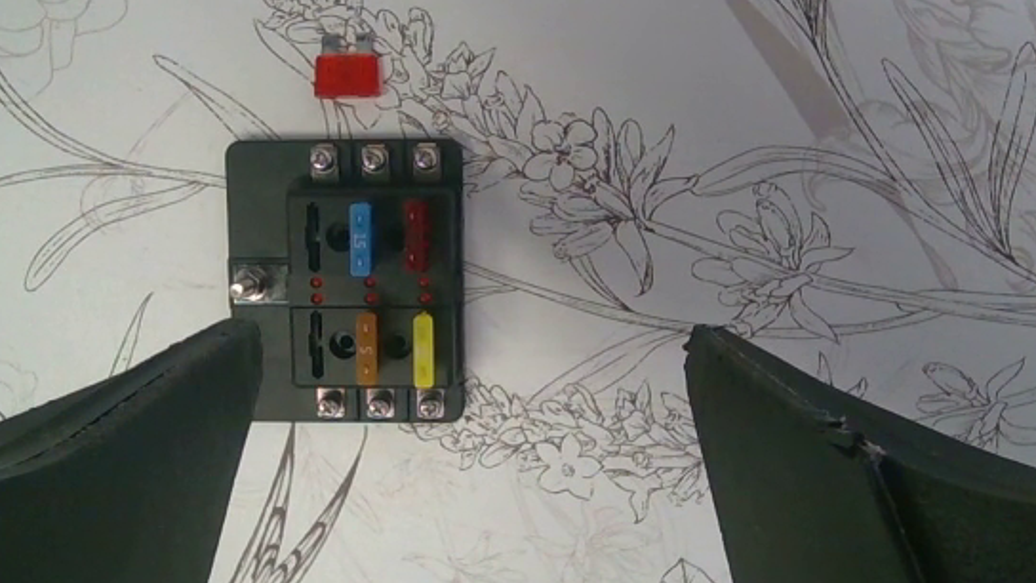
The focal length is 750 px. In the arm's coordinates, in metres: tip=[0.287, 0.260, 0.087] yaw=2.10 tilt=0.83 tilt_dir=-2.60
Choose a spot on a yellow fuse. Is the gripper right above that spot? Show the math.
Yellow fuse: pixel (425, 341)
Going straight down, the gripper lands at: (472, 299)
Gap right in the image ≈ -0.011 m
Gap up in the image ≈ -0.009 m
Image right, in the arm's axes = (cos(yaw), sin(yaw)) = (cos(2.10), sin(2.10)) = (-0.505, 0.863)
Image up, in the arm's axes = (-sin(yaw), cos(yaw)) = (-0.863, -0.505)
Move = gap right × image right + gap up × image up = -0.011 × (-0.505, 0.863) + (-0.009) × (-0.863, -0.505) = (0.013, -0.005) m
New position = tip + move = (0.287, 0.260) + (0.013, -0.005) = (0.300, 0.255) m
Length of the move = √(0.013² + (-0.005)²) = 0.014 m
Lined up (within 0.02 m)? 0.014 < 0.02, so yes
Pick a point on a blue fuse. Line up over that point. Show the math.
Blue fuse: pixel (360, 210)
Going straight down, the gripper lands at: (472, 299)
Gap right in the image ≈ -0.027 m
Gap up in the image ≈ 0.026 m
Image right, in the arm's axes = (cos(yaw), sin(yaw)) = (cos(2.10), sin(2.10)) = (-0.505, 0.863)
Image up, in the arm's axes = (-sin(yaw), cos(yaw)) = (-0.863, -0.505)
Move = gap right × image right + gap up × image up = -0.027 × (-0.505, 0.863) + 0.026 × (-0.863, -0.505) = (-0.009, -0.036) m
New position = tip + move = (0.287, 0.260) + (-0.009, -0.036) = (0.278, 0.224) m
Length of the move = √((-0.009)² + (-0.036)²) = 0.037 m
Lined up before the move (within 0.02 m)? 0.037 ≥ 0.02, so no
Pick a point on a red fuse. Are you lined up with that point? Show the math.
Red fuse: pixel (345, 75)
Going straight down, the gripper lands at: (472, 299)
Gap right in the image ≈ -0.036 m
Gap up in the image ≈ 0.066 m
Image right, in the arm's axes = (cos(yaw), sin(yaw)) = (cos(2.10), sin(2.10)) = (-0.505, 0.863)
Image up, in the arm's axes = (-sin(yaw), cos(yaw)) = (-0.863, -0.505)
Move = gap right × image right + gap up × image up = -0.036 × (-0.505, 0.863) + 0.066 × (-0.863, -0.505) = (-0.039, -0.064) m
New position = tip + move = (0.287, 0.260) + (-0.039, -0.064) = (0.248, 0.196) m
Length of the move = √((-0.039)² + (-0.064)²) = 0.075 m
Lined up (within 0.02 m)? 0.075 ≥ 0.02, so no
